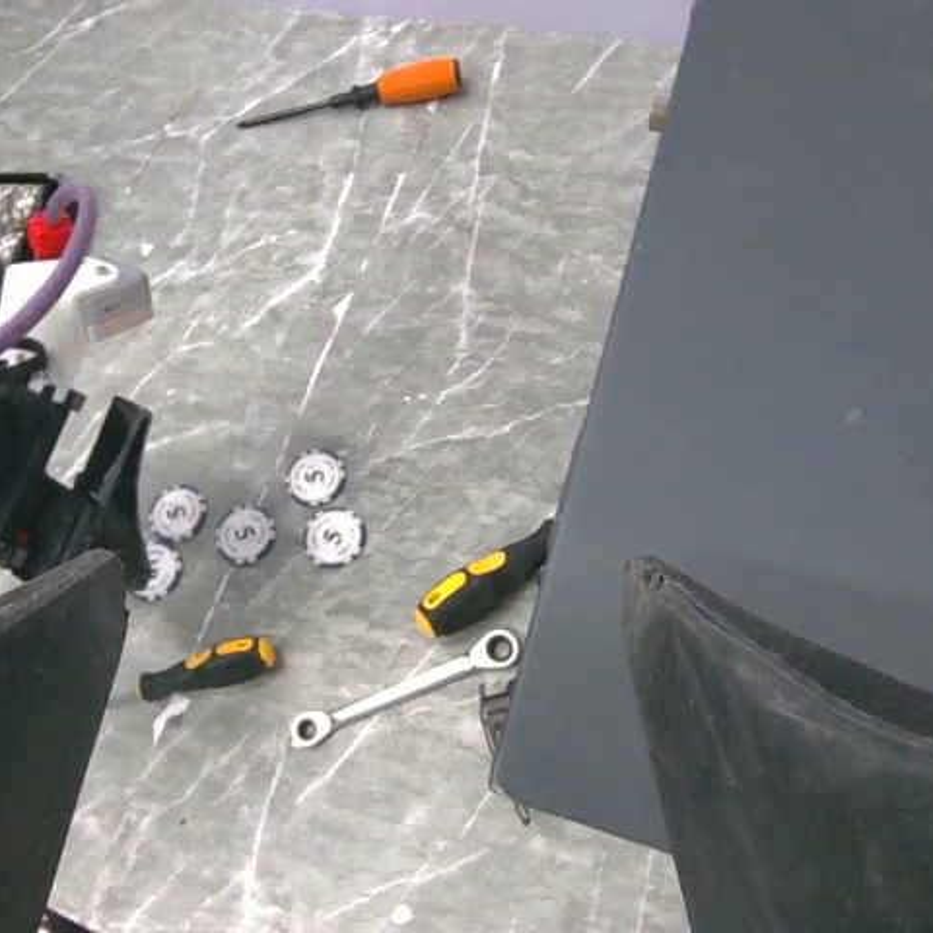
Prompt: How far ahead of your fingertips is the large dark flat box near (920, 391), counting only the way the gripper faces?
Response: I'd say 0.048 metres.

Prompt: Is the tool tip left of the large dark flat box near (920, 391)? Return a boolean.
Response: True

